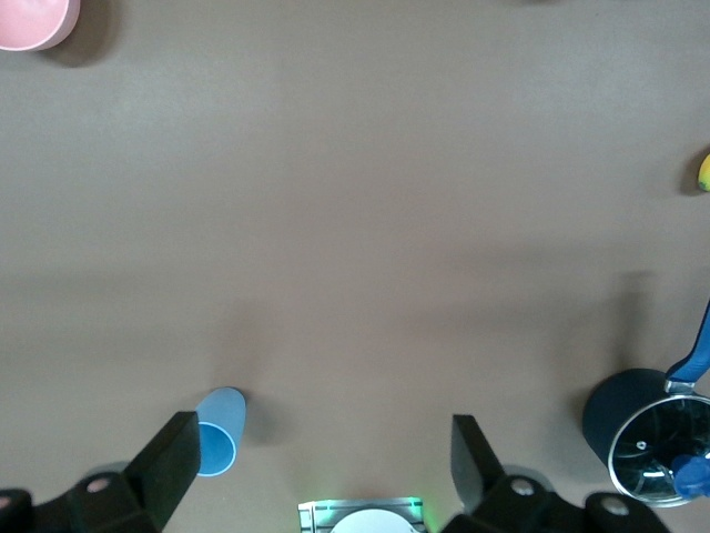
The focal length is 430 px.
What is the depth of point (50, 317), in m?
0.59
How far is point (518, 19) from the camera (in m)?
0.50
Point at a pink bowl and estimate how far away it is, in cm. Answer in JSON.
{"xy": [33, 24], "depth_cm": 48.4}
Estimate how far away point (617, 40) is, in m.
0.51
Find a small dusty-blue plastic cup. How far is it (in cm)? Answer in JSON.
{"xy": [223, 408], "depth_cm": 56.5}
